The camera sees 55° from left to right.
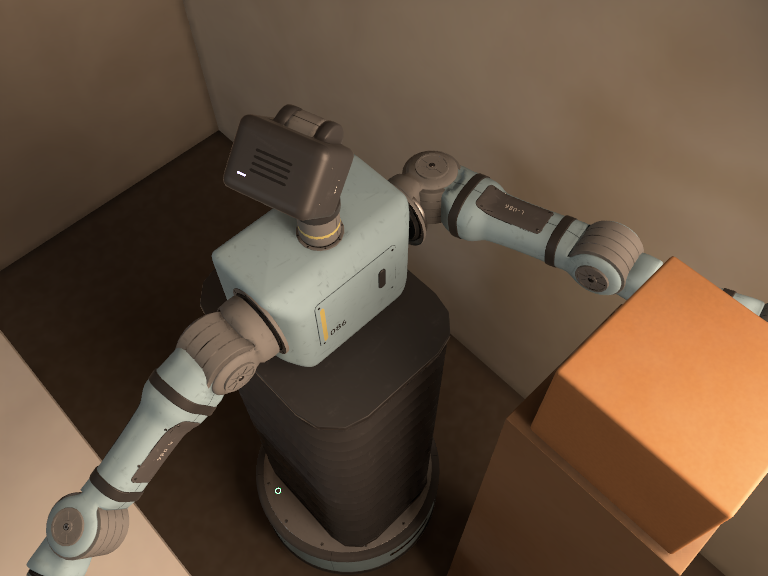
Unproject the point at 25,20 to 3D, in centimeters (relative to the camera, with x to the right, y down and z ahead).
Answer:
(-102.8, -76.7, 210.2)

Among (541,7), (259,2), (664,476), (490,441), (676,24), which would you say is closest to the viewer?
(664,476)

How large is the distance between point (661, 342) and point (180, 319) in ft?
6.502

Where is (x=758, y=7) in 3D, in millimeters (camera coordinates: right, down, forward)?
(512, -384, 1002)

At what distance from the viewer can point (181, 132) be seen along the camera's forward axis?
9.281ft

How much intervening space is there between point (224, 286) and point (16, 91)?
1.559m

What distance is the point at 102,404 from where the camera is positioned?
2.358 m

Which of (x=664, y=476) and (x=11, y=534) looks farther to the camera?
(x=11, y=534)

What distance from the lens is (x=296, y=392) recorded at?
1180mm

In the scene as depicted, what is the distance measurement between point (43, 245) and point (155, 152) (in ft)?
1.748

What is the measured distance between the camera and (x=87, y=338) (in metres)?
2.482

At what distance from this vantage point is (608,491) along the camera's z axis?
88.4cm

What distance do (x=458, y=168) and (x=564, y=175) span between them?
0.470 metres

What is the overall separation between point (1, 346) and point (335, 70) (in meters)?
1.071

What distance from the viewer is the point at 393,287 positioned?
1172 millimetres

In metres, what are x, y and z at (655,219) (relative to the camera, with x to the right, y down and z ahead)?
(0.521, -0.131, 1.406)

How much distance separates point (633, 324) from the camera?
2.701 feet

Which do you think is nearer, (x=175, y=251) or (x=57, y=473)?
(x=57, y=473)

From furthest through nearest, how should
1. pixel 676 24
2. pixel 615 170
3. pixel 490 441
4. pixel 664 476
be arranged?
pixel 490 441, pixel 615 170, pixel 676 24, pixel 664 476

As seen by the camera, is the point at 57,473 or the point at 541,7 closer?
the point at 541,7

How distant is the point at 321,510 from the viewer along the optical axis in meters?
1.723

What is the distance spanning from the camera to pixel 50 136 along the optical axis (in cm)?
241.3

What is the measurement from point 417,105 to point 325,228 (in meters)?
0.880
